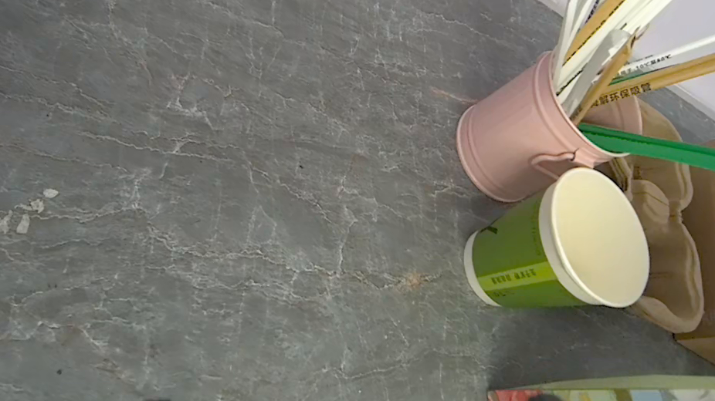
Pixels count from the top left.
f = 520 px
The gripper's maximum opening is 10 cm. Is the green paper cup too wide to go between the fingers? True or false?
false
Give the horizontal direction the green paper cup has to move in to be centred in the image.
left
